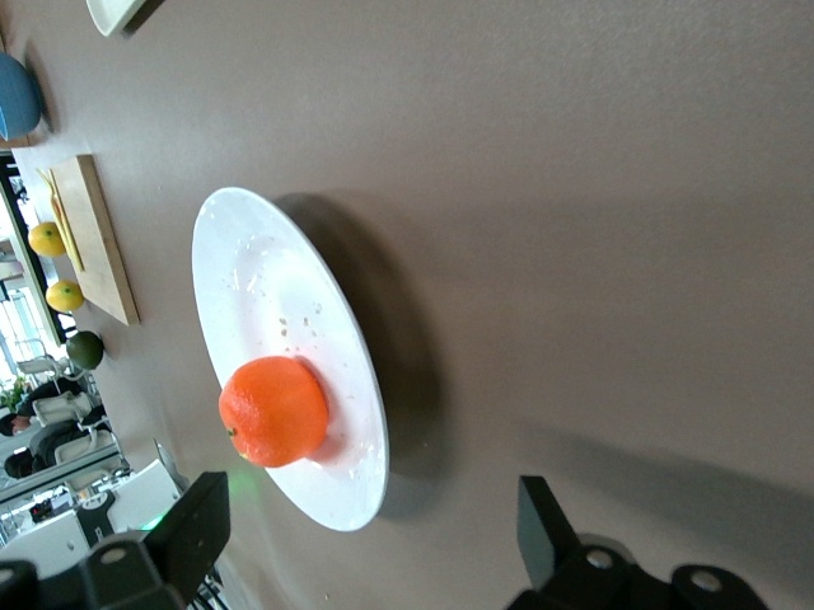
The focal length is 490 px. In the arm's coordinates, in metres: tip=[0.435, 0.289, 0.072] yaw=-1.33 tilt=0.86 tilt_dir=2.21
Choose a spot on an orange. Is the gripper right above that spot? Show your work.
Orange: at (275, 411)
Where the gripper would land: (513, 395)
Error right in the picture ≈ -0.139 m
Error up in the picture ≈ -0.058 m
Picture right, in the arm's axes = (cos(yaw), sin(yaw)) = (cos(-1.33), sin(-1.33)) = (0.238, -0.971)
Picture up, in the arm's axes = (-sin(yaw), cos(yaw)) = (0.971, 0.238)
Move = error right · picture right + error up · picture up = -0.139 · (0.238, -0.971) + (-0.058) · (0.971, 0.238) = (-0.089, 0.121) m
New position = tip + move = (0.435, 0.289) + (-0.089, 0.121) = (0.346, 0.410) m
Length of the move = √((-0.089)² + 0.121²) = 0.150 m
Lined up (within 0.02 m)? 0.150 ≥ 0.02, so no
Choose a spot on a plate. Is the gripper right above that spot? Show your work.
Plate: at (253, 280)
Where the gripper would land: (513, 395)
Error right in the picture ≈ -0.212 m
Error up in the picture ≈ -0.001 m
Picture right, in the arm's axes = (cos(yaw), sin(yaw)) = (cos(-1.33), sin(-1.33)) = (0.238, -0.971)
Picture up, in the arm's axes = (-sin(yaw), cos(yaw)) = (0.971, 0.238)
Move = error right · picture right + error up · picture up = -0.212 · (0.238, -0.971) + (-0.001) · (0.971, 0.238) = (-0.051, 0.206) m
New position = tip + move = (0.435, 0.289) + (-0.051, 0.206) = (0.384, 0.495) m
Length of the move = √((-0.051)² + 0.206²) = 0.212 m
Lined up (within 0.02 m)? 0.212 ≥ 0.02, so no
